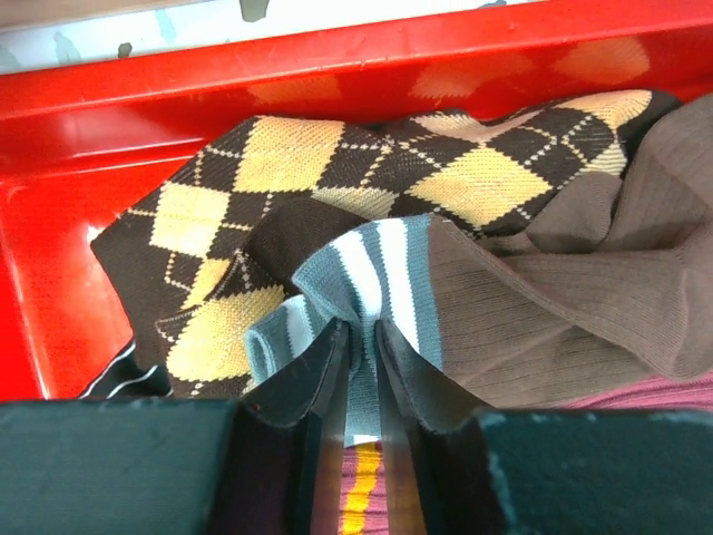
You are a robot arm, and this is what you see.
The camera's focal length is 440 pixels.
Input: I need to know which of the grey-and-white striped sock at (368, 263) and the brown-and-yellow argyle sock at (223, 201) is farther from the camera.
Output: the brown-and-yellow argyle sock
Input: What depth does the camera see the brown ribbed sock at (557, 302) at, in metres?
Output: about 0.154 metres
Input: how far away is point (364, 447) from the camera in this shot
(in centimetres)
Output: about 18.5 centimetres
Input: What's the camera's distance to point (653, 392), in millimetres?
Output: about 188 millimetres
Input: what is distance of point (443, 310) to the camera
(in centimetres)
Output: about 16.1 centimetres
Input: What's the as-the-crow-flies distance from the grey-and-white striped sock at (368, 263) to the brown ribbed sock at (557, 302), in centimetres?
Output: about 6.9 centimetres
